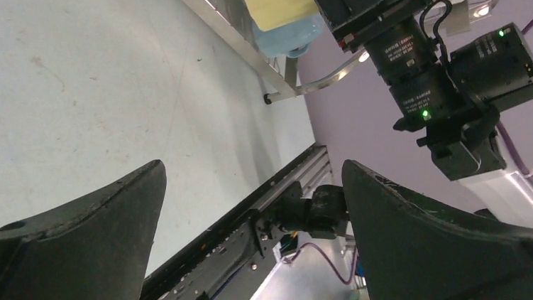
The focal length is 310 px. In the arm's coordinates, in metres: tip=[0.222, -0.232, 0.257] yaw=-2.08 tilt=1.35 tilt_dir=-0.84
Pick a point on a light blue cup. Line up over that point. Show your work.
Light blue cup: at (286, 40)
Going straight down, the gripper lands at: (38, 194)
Error right in the picture ≈ 0.297 m
Error up in the picture ≈ 0.279 m
Picture right, in the arm's axes = (cos(yaw), sin(yaw)) = (cos(-2.08), sin(-2.08)) = (-0.487, -0.873)
Picture up, in the arm's axes = (-sin(yaw), cos(yaw)) = (0.873, -0.487)
Move = error right × picture right + error up × picture up = 0.297 × (-0.487, -0.873) + 0.279 × (0.873, -0.487) = (0.099, -0.395) m
New position = tip + move = (0.222, -0.232) + (0.099, -0.395) = (0.321, -0.627) m
Length of the move = √(0.099² + (-0.395)²) = 0.407 m
Lined up already (within 0.02 m)? 0.407 ≥ 0.02, so no
